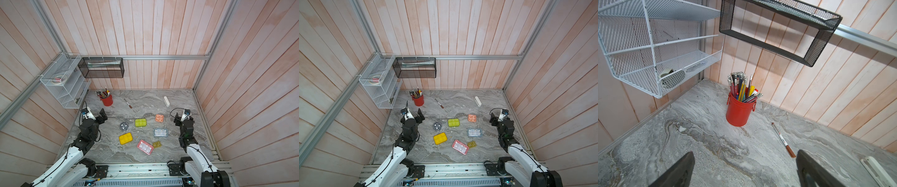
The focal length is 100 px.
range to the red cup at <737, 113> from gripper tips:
26.5 cm
